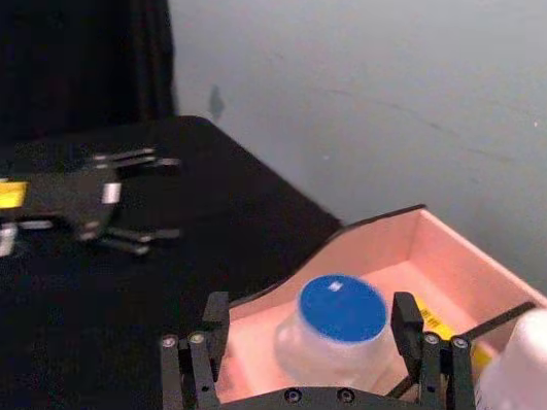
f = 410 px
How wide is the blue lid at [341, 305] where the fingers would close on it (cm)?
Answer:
5 cm
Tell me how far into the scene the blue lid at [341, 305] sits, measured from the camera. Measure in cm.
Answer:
23 cm
